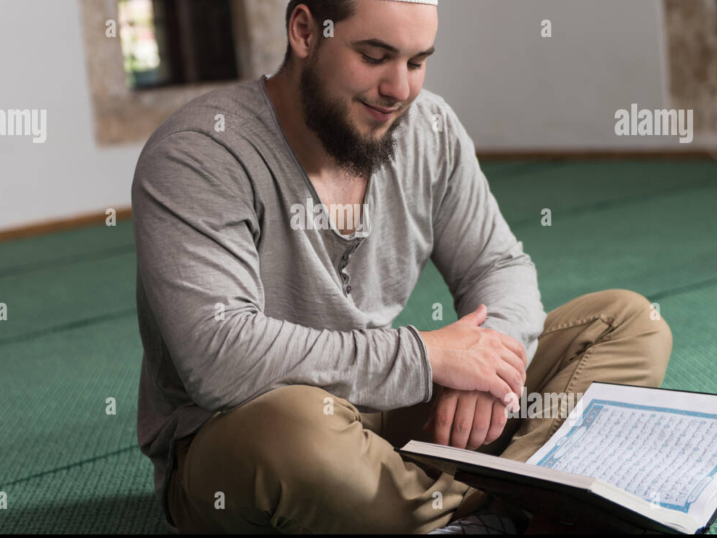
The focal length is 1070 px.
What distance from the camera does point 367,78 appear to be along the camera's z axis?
5.54ft

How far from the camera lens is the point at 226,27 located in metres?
6.94

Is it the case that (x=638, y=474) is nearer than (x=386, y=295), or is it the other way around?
(x=638, y=474)

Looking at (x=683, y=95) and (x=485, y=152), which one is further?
(x=485, y=152)

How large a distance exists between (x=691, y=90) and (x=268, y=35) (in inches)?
105

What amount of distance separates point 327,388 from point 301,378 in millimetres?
49

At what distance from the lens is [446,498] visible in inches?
64.6

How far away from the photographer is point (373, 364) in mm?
1583

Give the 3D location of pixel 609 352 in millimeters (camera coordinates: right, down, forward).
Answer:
(442, 147, 1896)

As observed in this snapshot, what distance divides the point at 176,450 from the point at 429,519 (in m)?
0.42

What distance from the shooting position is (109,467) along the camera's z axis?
2.30m

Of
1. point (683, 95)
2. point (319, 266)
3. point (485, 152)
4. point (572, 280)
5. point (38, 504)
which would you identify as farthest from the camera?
point (485, 152)

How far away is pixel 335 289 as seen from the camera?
1743 mm

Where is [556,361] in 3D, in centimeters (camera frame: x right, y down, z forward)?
(37, 17, 198)

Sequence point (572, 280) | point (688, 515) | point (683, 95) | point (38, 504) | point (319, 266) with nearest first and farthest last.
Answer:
point (688, 515) → point (319, 266) → point (38, 504) → point (572, 280) → point (683, 95)

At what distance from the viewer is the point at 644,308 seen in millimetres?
1947

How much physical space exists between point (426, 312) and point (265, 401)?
201cm

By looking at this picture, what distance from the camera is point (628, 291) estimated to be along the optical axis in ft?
6.39

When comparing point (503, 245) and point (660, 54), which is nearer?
point (503, 245)

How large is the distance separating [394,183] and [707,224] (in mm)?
2990

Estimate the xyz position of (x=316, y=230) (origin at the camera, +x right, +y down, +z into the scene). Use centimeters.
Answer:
(-7, -6, 173)

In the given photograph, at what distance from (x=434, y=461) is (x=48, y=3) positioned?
5.16 metres

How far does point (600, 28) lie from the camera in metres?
6.92
